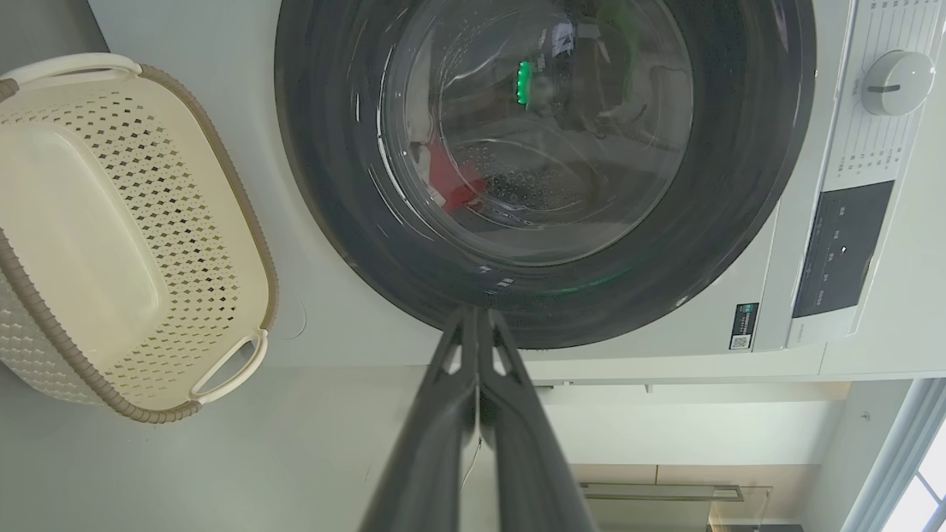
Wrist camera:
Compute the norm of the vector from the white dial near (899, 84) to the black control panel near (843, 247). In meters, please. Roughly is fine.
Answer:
Best guess: 0.16 m.
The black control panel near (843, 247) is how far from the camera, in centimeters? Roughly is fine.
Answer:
Roughly 44 cm.
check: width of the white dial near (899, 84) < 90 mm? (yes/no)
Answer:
Yes.
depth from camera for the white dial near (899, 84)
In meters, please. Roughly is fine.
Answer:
Looks like 0.35 m.
